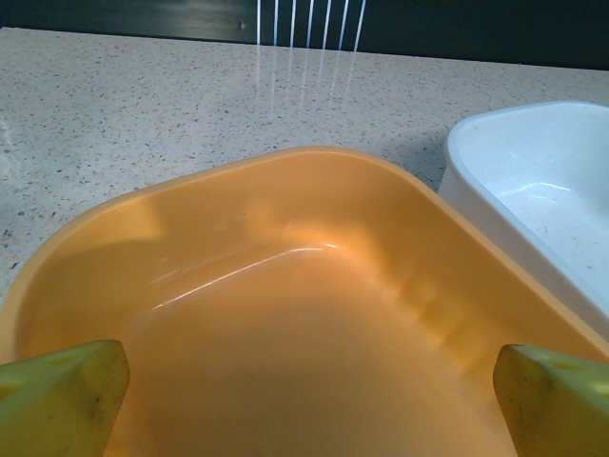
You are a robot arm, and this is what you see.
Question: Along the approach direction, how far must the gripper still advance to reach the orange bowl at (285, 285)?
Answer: 3.6 inches

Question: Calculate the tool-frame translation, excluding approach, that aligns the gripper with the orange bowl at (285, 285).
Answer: 0.5 inches to the left; 1.7 inches down

